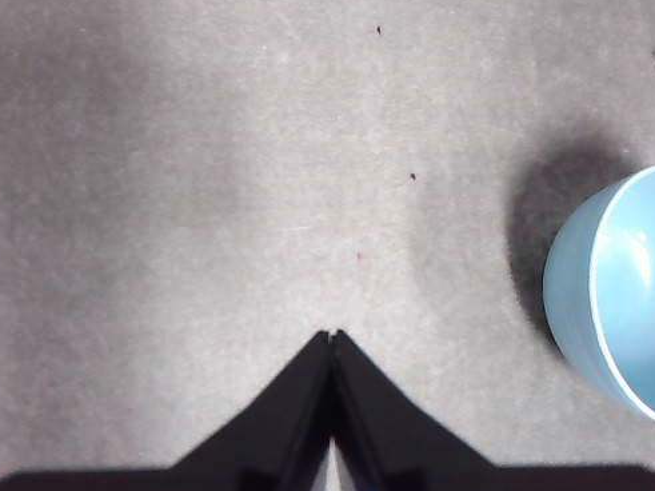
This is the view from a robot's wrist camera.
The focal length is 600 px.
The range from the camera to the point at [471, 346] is 29.4 centimeters.
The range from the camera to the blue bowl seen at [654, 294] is 33.2 centimeters.
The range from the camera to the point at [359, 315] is 27.2 centimeters.
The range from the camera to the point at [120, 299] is 23.3 centimeters.
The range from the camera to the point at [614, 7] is 35.6 centimeters.
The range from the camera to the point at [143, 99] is 24.4 centimeters.
